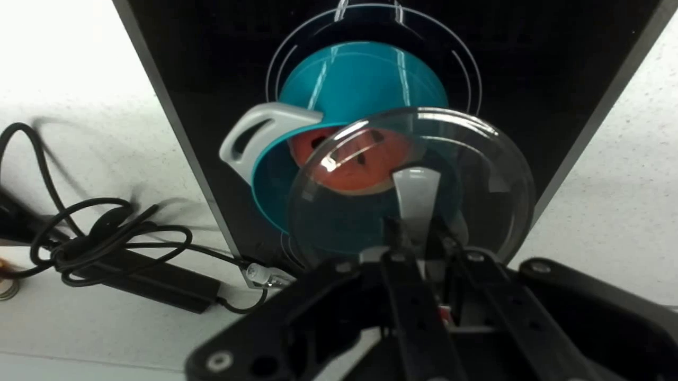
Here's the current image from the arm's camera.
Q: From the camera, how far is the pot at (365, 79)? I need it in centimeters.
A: 19.5 centimeters
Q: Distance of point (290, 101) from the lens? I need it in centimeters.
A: 20.8 centimeters
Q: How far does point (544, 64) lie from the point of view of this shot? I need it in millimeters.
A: 224 millimeters
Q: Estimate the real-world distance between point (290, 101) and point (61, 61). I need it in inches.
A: 7.0 inches
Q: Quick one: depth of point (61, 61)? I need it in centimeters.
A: 26.5 centimeters
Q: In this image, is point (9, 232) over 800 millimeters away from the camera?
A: No
